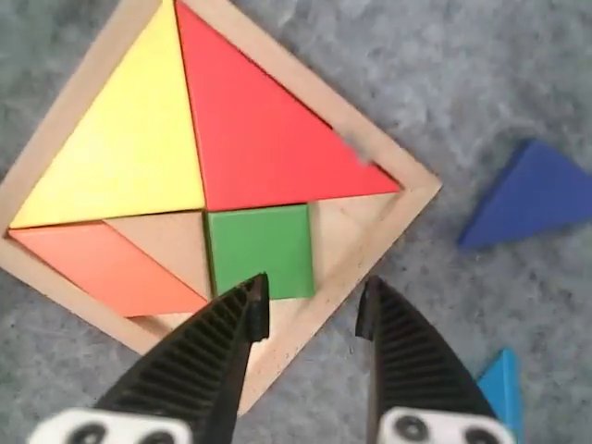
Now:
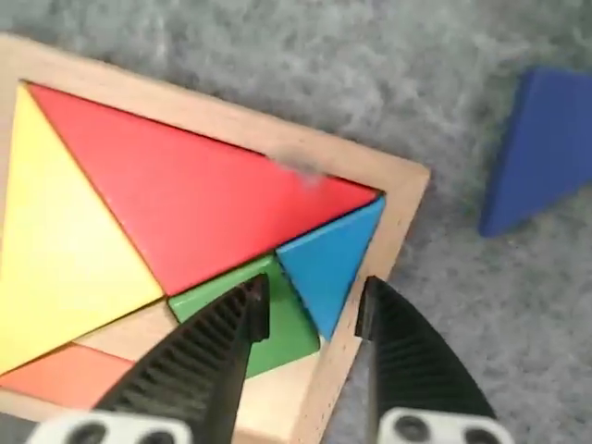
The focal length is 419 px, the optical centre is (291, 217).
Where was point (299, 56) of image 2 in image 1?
[378, 67]
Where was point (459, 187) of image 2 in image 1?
[452, 206]
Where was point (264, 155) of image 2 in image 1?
[331, 127]
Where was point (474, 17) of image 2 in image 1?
[504, 89]
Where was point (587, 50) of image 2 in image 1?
[567, 141]
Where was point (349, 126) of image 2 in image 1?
[394, 130]
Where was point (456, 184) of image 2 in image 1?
[451, 203]
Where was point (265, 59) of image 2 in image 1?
[353, 58]
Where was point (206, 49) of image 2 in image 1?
[314, 33]
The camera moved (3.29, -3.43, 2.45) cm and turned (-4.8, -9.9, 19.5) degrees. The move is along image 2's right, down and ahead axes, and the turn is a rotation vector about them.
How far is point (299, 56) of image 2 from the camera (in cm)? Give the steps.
Match in image 1: (378, 67)
Lens distortion: small
Corrected for the turn = (378, 67) rotated by (4.8, 9.9, -19.5) degrees = (393, -16)
Disparity in x = 393 - 299 = 94 px
Pixels from centre = 393 - 291 = 102 px
Depth = (focal length * move right - pixels from centre * move ahead) / disparity = (419 * 3.29 - 102 * 2.45) / 94 = (1378.51 - 249.9) / 94 = 1128.61 / 94 = 12.0 cm
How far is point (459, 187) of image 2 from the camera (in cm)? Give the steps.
Match in image 1: (452, 206)
Lens distortion: small
Corrected for the turn = (452, 206) rotated by (4.8, 9.9, -19.5) degrees = (522, 97)
Disparity in y = 97 - 187 = -90 px
Pixels from centre = 97 - 217 = -120 px
Depth = (focal length * move down - pixels from centre * move ahead) / disparity = (419 * (-3.43) - (-120) * 2.45) / (-90) = (-1437.17 - (-294)) / (-90) = -1143.17 / (-90) = 12.7 cm
